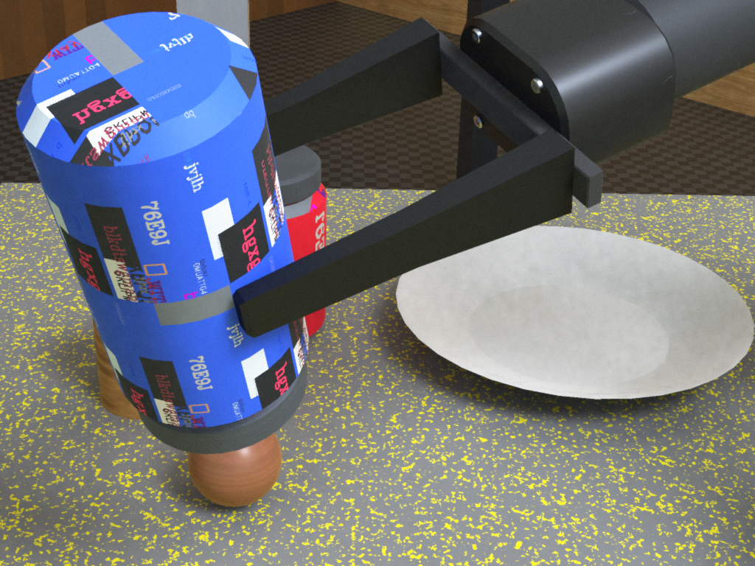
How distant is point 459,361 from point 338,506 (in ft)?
0.367

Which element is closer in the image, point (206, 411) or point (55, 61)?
point (55, 61)

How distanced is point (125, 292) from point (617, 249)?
1.549ft

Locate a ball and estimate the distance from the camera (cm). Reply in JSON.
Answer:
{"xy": [237, 472], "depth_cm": 51.2}

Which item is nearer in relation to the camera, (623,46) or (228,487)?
(623,46)

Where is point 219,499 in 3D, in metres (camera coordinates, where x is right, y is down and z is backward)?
(-0.070, 0.096, -0.519)

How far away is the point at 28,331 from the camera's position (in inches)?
26.34

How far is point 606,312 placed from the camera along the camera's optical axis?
2.299 ft

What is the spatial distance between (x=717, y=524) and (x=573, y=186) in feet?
0.791

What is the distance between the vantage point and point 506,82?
38.7cm

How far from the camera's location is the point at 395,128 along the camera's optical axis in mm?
3138

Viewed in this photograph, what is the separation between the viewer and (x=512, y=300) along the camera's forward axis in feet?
2.330

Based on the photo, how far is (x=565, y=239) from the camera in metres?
0.751

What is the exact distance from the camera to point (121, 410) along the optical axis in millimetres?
594

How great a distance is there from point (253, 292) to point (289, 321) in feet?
0.057

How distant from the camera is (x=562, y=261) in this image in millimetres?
742

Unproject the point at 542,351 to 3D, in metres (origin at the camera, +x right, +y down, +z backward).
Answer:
(0.093, 0.039, -0.658)

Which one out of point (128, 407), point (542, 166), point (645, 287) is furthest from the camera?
point (645, 287)
